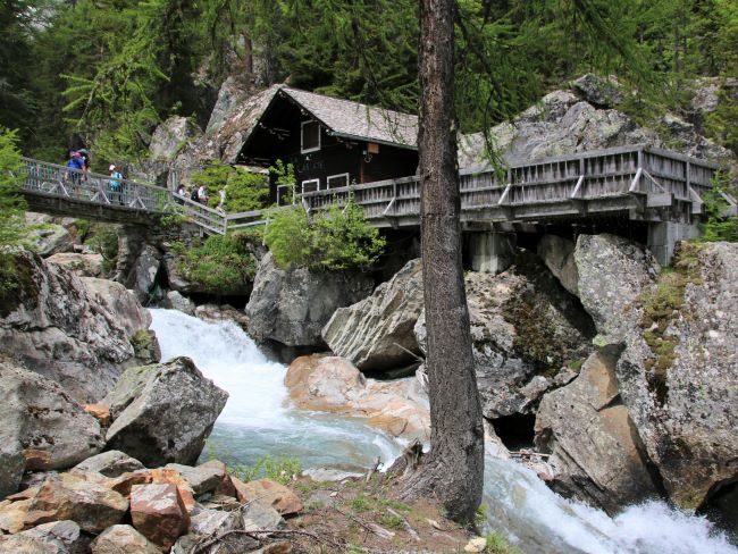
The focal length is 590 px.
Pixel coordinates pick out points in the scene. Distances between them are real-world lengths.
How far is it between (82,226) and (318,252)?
2038 centimetres

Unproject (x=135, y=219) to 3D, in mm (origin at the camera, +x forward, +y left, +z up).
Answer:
(27562, 10926, 2685)

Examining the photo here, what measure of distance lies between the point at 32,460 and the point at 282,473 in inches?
118

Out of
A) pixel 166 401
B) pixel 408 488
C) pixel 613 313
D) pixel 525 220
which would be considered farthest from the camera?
pixel 525 220

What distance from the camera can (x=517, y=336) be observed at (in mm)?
15484

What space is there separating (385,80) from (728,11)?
707 inches

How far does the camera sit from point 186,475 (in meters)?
5.75

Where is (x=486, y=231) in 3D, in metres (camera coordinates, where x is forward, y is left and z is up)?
(17.67, -3.53, 1.38)

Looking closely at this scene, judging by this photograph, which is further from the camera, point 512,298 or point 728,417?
point 512,298

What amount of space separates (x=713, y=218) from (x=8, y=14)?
114ft

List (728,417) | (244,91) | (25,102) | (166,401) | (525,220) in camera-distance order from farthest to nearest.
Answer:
1. (244,91)
2. (25,102)
3. (525,220)
4. (728,417)
5. (166,401)

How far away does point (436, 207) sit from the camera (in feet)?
20.9

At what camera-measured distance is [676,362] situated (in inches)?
433

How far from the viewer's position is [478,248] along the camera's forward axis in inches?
714

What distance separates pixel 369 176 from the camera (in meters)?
27.3

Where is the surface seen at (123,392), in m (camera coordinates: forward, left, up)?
(9.02, 3.77, -1.77)

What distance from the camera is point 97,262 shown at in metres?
30.0

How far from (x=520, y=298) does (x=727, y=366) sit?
642cm

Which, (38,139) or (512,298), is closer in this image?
(512,298)

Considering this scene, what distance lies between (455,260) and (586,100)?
70.4 feet

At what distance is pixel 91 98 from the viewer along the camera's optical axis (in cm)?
712

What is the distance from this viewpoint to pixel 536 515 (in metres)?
10.1
